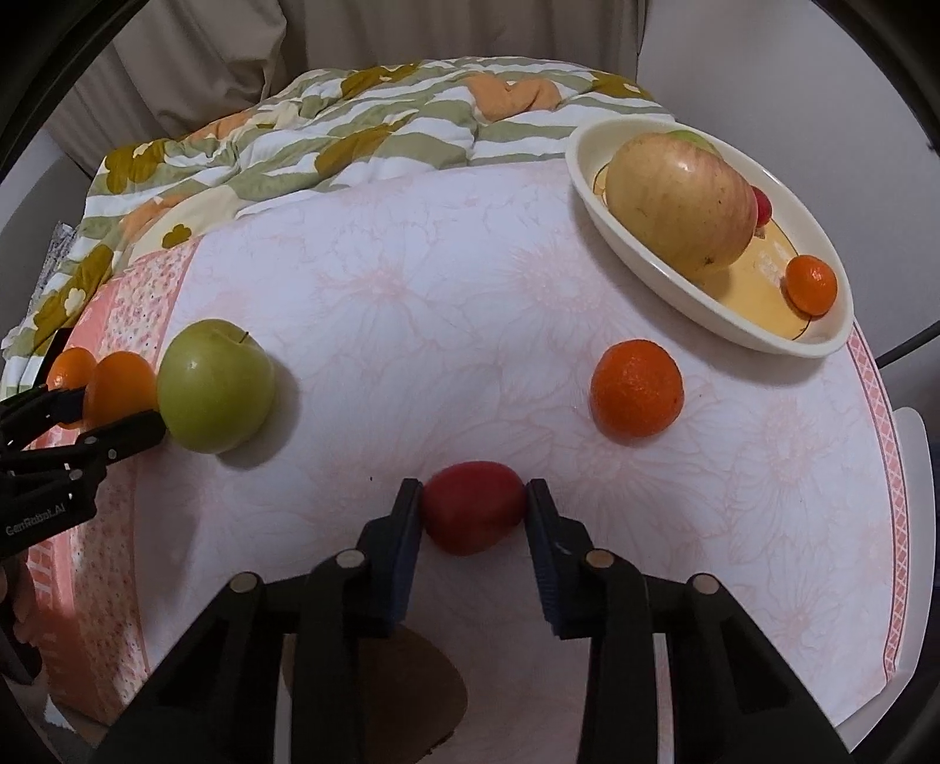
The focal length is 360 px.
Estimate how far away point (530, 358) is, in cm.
14.6
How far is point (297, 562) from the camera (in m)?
0.119
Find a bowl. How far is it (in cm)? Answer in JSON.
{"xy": [595, 141], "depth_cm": 17.0}
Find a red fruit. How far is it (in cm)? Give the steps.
Pixel: (474, 502)
Opposite edges: (425, 529), (521, 481)
Apparent span = sqrt((521 - 425)**2 + (529 - 481)**2) = 107 px
Actual span ~ 3.4 cm
Depth = focal length * actual span / apparent span = 360 * 3.4 / 107 = 11.4 cm
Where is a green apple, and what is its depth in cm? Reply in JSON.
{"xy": [217, 375], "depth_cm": 10.4}
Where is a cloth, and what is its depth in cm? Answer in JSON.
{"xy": [334, 128], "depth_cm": 55.8}
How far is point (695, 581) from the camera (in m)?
0.065
